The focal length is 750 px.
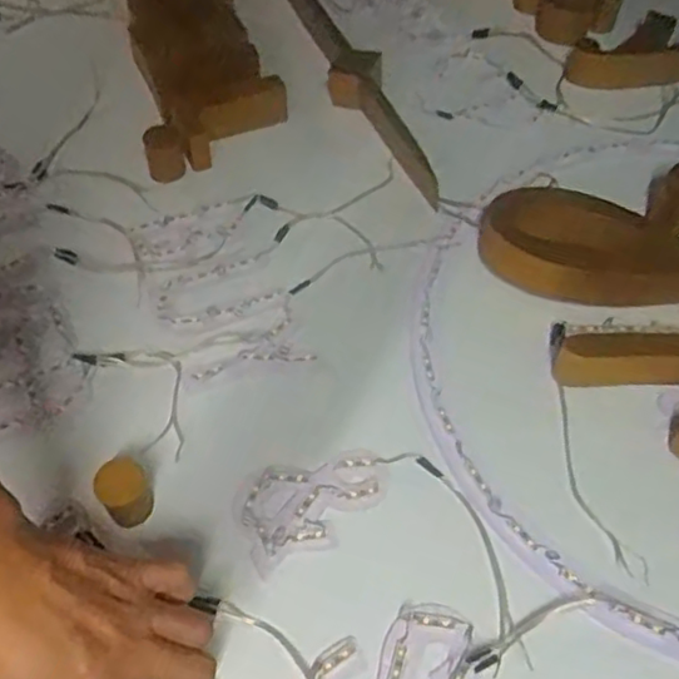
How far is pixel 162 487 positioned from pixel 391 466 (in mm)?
163

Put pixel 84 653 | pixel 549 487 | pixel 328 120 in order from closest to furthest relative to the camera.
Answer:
1. pixel 84 653
2. pixel 549 487
3. pixel 328 120

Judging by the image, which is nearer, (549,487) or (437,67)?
(549,487)

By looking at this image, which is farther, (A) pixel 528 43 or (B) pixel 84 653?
(A) pixel 528 43

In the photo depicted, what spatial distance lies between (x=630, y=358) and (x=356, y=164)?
0.314 meters

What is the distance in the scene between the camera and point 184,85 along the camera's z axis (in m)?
0.734

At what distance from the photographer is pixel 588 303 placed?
632 mm

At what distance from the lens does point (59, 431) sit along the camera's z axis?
21.63 inches

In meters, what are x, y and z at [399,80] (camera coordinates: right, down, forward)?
(0.064, -0.278, 0.814)

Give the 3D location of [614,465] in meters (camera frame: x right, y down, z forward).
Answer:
(0.203, 0.093, 0.556)

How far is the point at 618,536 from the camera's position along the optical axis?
0.529 m

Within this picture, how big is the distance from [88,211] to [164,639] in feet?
1.321

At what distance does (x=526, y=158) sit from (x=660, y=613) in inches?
17.61

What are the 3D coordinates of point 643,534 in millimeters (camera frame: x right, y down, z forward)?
(214, 137, 529)

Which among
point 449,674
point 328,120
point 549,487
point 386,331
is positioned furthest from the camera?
point 328,120

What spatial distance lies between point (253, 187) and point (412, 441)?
29.1 cm

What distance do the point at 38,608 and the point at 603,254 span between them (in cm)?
47.2

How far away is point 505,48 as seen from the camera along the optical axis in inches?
32.74

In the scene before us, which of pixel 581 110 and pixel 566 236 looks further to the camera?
pixel 581 110

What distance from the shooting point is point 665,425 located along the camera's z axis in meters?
0.561

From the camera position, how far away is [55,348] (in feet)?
1.935

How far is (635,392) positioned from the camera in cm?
57.9

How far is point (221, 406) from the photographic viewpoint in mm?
570
